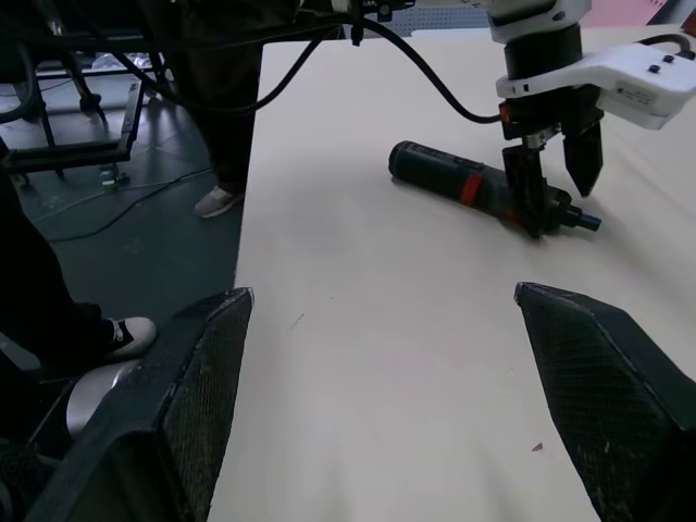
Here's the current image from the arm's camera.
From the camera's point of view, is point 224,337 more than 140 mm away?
Nope
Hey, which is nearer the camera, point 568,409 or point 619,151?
Point 568,409
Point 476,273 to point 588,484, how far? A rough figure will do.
238 mm
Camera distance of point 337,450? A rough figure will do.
218 mm
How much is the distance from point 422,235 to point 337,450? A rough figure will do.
177 mm
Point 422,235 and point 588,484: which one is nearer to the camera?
Point 588,484
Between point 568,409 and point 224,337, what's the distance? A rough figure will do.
67 mm
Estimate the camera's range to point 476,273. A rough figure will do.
305 mm
